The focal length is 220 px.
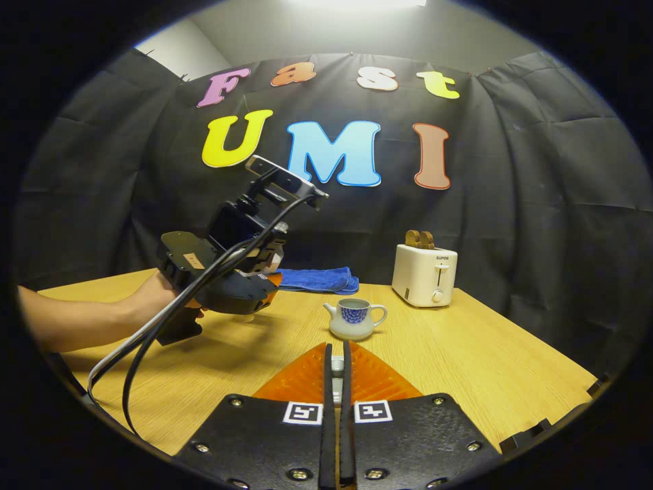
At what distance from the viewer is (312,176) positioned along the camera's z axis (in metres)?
0.73

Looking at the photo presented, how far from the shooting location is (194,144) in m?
0.74

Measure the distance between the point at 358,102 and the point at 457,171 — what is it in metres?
0.51

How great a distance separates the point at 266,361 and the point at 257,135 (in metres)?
0.84

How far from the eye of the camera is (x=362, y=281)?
0.76m

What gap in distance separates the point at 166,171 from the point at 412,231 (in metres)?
1.03

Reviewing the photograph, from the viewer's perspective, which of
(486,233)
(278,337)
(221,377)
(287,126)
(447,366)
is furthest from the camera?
(287,126)

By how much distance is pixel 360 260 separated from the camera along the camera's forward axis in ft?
2.46

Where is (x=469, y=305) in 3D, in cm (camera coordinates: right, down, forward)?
(40.7, 19.5, 50.0)

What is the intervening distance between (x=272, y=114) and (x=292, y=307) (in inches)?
32.55

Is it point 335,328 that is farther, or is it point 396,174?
point 396,174

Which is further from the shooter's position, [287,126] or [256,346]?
[287,126]

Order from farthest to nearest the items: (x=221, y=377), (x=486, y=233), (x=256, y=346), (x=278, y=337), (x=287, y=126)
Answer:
(x=287, y=126) → (x=486, y=233) → (x=278, y=337) → (x=256, y=346) → (x=221, y=377)

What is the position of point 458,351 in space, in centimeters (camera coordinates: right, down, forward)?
(22.6, 20.7, 28.1)

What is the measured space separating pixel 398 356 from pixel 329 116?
0.89 m

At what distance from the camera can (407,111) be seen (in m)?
0.68

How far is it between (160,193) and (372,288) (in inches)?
38.80

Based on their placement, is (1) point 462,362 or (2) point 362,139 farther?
(2) point 362,139

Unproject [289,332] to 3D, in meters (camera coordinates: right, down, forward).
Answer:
(-0.069, 0.181, 0.366)

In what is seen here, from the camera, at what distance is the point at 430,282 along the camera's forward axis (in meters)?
0.48

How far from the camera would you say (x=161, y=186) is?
0.73m

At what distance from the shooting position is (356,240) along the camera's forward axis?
0.74 metres

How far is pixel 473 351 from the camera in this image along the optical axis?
0.27m
